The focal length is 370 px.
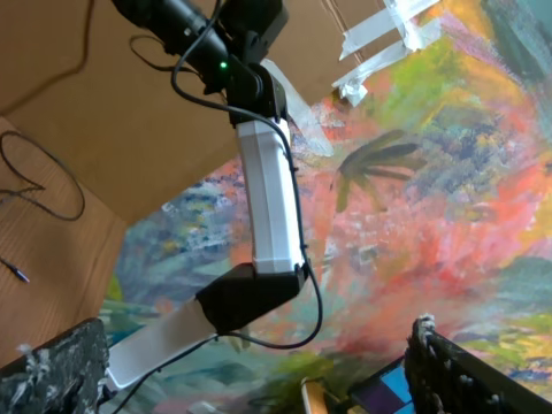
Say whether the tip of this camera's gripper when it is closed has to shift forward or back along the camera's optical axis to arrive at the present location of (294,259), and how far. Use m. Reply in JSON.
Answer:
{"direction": "forward", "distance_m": 0.345}

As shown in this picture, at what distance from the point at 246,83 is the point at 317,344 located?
124.9cm

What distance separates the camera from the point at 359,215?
1.155 metres

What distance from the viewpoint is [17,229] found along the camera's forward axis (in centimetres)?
71.3

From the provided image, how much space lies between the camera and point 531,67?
0.959 meters

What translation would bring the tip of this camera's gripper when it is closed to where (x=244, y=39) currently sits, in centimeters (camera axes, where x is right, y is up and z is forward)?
(-3.3, 23.0, 34.2)

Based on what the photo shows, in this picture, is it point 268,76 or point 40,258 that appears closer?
point 268,76

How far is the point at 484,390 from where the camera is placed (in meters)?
0.065

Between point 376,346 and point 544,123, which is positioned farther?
point 376,346

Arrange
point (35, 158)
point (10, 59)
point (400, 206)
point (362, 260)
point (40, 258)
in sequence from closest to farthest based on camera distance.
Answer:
point (40, 258) → point (10, 59) → point (35, 158) → point (400, 206) → point (362, 260)

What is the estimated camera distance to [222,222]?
110.5 cm

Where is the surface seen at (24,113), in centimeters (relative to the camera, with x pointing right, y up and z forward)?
(-58.4, 21.8, 83.8)

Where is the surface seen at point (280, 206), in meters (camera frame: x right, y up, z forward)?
(0.004, 0.001, 0.436)

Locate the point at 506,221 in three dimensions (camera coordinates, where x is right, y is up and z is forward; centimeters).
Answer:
(74.4, -4.7, 123.0)

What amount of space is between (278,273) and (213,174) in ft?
2.067

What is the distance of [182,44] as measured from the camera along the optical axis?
0.424m

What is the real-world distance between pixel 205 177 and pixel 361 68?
0.481 m

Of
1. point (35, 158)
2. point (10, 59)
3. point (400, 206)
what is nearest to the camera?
point (10, 59)

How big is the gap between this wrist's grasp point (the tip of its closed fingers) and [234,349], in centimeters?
140.8

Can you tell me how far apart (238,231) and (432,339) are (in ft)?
3.468

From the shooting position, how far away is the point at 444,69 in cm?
93.4

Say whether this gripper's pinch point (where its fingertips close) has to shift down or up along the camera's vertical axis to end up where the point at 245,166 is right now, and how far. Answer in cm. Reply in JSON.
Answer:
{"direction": "up", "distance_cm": 8.2}

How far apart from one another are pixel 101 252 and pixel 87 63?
1.426 ft

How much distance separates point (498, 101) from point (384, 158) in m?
0.321

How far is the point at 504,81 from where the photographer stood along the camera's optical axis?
97.2 centimetres

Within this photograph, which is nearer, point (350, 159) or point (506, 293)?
point (350, 159)

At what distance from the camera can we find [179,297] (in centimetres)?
124.4
